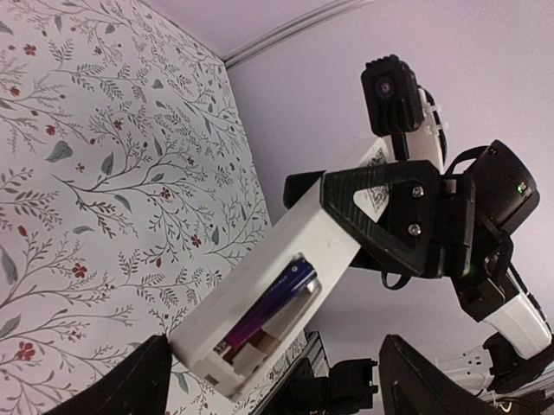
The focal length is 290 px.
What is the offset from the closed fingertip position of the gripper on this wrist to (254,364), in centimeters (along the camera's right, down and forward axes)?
(-0.8, 0.9, 0.9)

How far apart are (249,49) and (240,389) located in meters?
0.781

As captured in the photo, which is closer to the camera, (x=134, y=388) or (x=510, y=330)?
(x=134, y=388)

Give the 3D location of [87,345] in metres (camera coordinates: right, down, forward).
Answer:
(-0.157, 0.119, 0.195)

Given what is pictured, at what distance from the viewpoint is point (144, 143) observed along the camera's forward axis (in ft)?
1.148

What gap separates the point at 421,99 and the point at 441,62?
0.531 meters

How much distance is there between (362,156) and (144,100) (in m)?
0.340

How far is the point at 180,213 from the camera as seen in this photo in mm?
373

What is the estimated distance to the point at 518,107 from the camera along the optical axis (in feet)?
1.586

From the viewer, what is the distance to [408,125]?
0.175m

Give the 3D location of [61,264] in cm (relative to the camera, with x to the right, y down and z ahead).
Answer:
(-18.0, 5.1, 20.2)

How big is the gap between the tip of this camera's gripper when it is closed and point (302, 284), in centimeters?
2.9

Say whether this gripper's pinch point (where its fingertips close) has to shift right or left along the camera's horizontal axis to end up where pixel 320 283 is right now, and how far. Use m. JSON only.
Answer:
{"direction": "right", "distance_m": 0.019}

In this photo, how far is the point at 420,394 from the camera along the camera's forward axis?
0.062 metres

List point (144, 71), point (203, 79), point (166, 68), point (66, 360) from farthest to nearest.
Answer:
point (203, 79) → point (166, 68) → point (144, 71) → point (66, 360)

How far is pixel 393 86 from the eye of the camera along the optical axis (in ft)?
0.576

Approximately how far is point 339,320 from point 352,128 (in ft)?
1.447

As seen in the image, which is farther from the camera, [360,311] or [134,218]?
[360,311]

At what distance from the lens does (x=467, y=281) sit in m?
0.218

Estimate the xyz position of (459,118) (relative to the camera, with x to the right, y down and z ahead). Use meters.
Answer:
(0.402, -0.184, 0.541)

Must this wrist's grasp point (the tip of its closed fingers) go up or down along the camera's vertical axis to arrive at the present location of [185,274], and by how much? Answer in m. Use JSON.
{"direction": "down", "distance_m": 0.034}

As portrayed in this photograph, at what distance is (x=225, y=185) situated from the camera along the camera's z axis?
50.6 cm

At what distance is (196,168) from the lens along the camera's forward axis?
1.441 ft

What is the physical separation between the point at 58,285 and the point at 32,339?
2.04 inches

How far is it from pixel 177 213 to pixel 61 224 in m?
0.167

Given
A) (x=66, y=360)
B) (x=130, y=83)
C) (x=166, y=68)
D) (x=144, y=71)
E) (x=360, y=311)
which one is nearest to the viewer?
(x=66, y=360)

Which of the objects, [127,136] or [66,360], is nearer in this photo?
[66,360]
